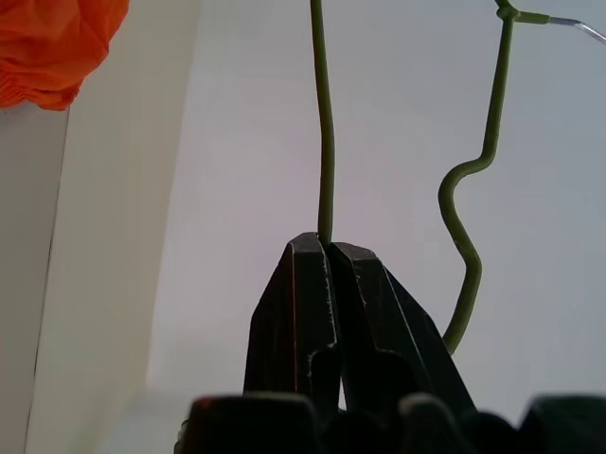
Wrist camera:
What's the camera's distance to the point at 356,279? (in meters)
0.069
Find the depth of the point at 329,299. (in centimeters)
6.6
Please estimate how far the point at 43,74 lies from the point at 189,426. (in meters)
0.231
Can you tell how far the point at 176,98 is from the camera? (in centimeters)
55.1
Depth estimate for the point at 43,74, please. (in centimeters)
20.5
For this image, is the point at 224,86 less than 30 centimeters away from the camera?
no
